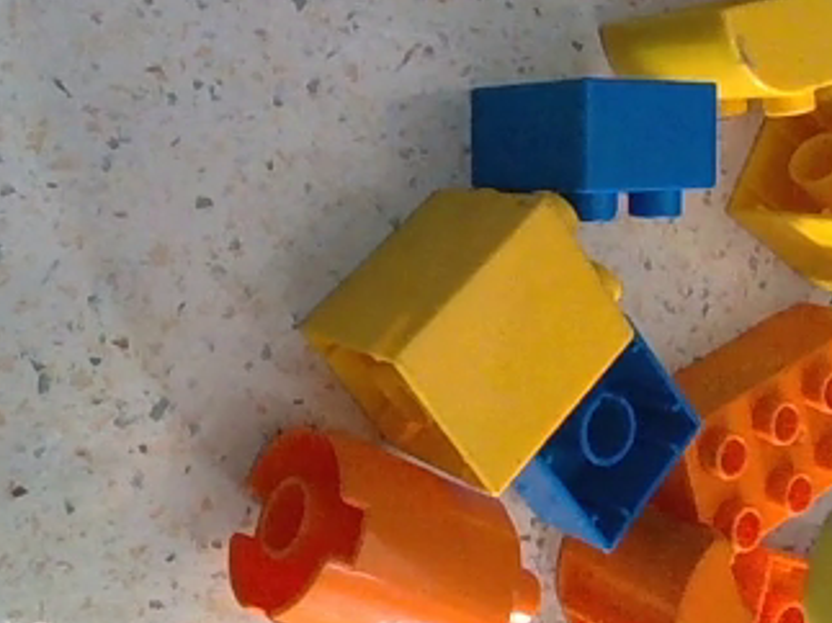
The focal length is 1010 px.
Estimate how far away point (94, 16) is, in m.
0.16
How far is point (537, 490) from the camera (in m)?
0.18
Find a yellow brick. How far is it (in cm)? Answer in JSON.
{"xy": [475, 330], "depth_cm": 15.7}
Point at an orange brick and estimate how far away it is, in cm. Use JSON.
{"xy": [794, 400], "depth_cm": 20.8}
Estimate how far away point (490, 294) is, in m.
0.16
